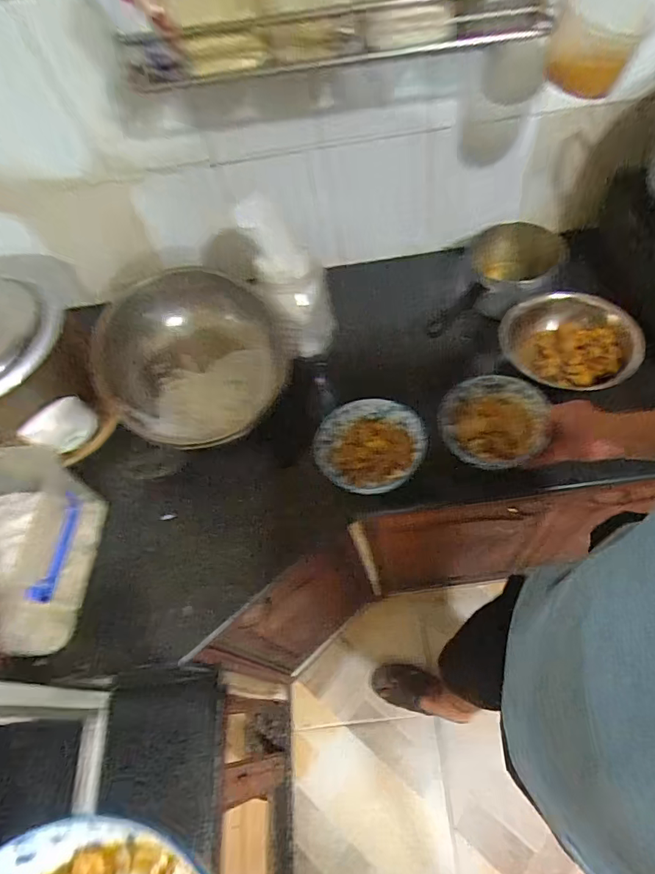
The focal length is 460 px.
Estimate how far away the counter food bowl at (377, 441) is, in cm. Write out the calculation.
Endpoints: (313, 447), (427, 447)
Actual span ~ 18.6 cm
Span in pixels = 427 - 313 = 114 px
Depth = focal length * actual span / span in pixels = 460 * 18.6 / 114 = 75.1 cm
